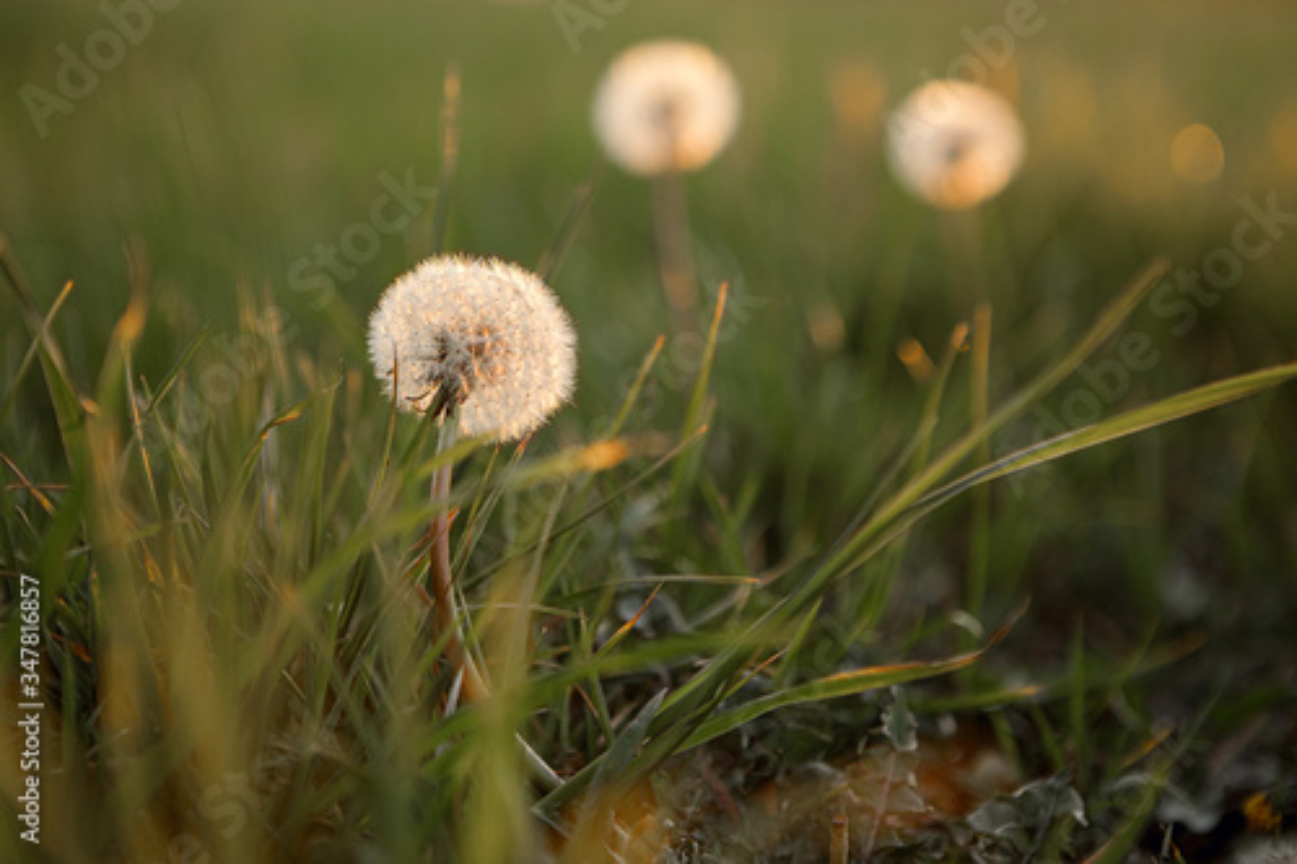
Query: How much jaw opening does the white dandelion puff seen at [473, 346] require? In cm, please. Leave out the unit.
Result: 4.2
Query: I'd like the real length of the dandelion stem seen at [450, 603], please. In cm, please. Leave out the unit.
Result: 7.8
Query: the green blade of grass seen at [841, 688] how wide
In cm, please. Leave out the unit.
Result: 0.4
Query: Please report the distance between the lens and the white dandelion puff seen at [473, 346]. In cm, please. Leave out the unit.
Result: 31.0
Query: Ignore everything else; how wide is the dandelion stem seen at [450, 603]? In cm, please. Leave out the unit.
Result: 0.4
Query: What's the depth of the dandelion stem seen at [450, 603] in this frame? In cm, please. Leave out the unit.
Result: 30.6
